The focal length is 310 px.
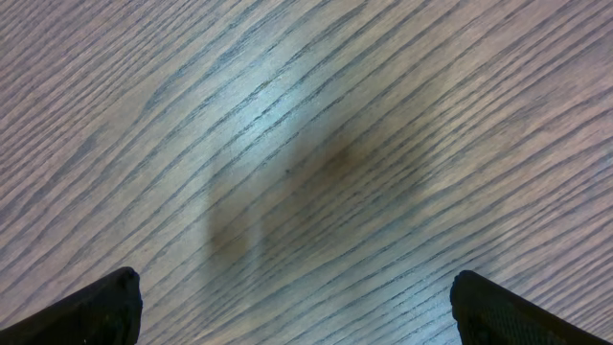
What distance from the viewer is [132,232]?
16.1 centimetres

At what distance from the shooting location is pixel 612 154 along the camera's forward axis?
149 millimetres

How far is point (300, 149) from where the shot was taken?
0.153 meters

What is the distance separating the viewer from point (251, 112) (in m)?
0.151

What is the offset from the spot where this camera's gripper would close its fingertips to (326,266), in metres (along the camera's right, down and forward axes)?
(0.012, 0.014, 0.066)

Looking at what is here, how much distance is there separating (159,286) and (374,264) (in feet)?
0.375

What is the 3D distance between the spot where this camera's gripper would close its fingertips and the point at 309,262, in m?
0.067

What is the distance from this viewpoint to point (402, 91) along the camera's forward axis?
14.8cm

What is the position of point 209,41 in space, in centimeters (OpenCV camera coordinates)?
(-4.5, -6.2, 14.7)

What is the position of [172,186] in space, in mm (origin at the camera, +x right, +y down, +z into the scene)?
(-66, 8, 157)

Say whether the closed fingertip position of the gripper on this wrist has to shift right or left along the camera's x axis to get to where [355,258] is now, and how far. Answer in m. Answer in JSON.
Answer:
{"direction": "right", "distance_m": 0.027}

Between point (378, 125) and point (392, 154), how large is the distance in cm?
1.6

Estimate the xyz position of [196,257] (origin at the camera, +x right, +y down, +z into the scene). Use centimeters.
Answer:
(-5.6, 4.5, 16.2)

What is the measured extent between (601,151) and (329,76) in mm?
136

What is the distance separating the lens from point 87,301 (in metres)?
0.071

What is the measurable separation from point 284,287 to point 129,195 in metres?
0.093

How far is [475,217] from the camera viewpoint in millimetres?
155

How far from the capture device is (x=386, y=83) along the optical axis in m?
0.148

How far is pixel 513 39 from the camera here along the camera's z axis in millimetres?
143

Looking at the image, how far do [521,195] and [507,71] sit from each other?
2.40 inches

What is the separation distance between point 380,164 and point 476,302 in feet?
0.265

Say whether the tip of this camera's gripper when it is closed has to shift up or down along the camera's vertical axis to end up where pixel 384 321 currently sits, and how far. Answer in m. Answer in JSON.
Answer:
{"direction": "down", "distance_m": 0.045}
